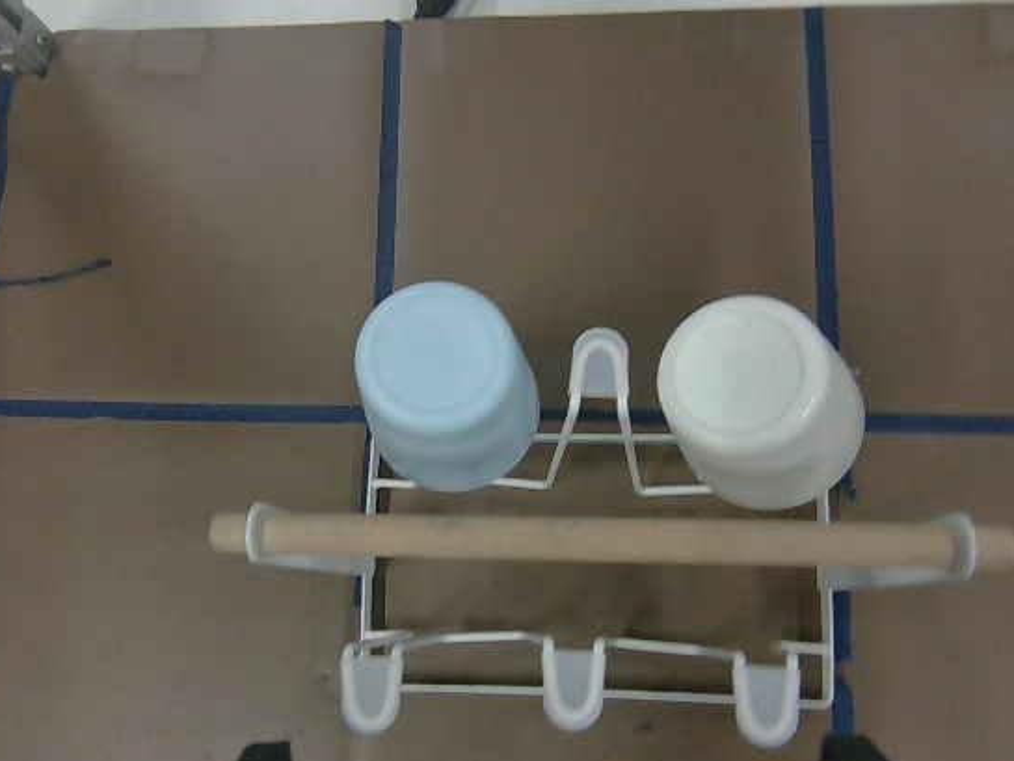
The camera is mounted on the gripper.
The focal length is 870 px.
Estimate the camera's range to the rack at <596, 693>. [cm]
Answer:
27.9 cm
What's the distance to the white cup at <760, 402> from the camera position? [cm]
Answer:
29.5 cm
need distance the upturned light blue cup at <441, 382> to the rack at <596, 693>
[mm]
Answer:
117 mm
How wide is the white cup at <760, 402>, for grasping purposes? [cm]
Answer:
6.3 cm
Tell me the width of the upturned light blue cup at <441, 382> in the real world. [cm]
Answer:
6.1 cm
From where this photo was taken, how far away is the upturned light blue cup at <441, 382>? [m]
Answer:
0.303 m
